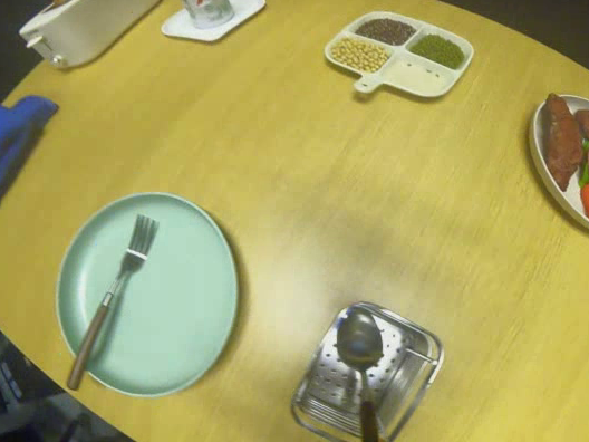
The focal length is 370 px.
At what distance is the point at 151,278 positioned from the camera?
35.1cm

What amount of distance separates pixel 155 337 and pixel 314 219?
0.675 feet

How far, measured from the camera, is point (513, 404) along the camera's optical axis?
0.859 feet

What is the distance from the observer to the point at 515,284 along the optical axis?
1.003ft

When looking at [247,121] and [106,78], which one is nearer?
[247,121]

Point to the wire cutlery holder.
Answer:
(414,374)

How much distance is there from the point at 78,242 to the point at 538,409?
519 mm

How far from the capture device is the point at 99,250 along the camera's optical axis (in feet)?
1.19

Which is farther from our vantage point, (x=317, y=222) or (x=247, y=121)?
(x=247, y=121)

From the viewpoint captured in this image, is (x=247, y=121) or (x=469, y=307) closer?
(x=469, y=307)

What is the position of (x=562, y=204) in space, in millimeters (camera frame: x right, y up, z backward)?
(274, 37, -311)

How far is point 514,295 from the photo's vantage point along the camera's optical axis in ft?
0.99

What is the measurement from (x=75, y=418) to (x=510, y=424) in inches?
54.30

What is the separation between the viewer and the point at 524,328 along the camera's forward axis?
288 millimetres

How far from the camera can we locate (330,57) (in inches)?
15.70

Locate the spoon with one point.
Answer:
(360, 344)

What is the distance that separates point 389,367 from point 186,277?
218mm

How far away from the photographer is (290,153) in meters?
0.38

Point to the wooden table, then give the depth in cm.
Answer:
[325,190], 36.2 cm

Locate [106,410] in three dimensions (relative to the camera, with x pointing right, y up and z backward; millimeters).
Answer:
(-220, -215, -313)
